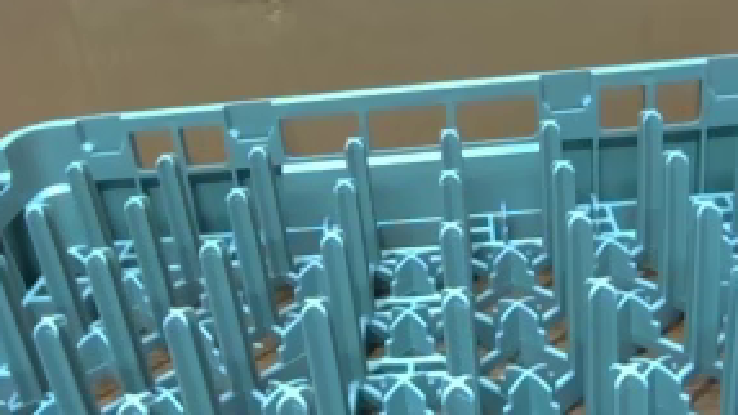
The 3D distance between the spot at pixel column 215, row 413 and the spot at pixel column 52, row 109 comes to 37.8 cm.
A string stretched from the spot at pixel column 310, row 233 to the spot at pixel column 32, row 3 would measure 27.9 cm.
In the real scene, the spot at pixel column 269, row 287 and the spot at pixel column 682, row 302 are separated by 21.7 cm, point to point.
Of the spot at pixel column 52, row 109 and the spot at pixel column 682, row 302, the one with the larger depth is the spot at pixel column 52, row 109.
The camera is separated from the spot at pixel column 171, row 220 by 49.5 cm.
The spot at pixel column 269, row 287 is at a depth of 46.0 cm.
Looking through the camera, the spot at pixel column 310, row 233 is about 51.8 cm away.
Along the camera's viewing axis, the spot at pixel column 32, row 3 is 60.6 cm out.
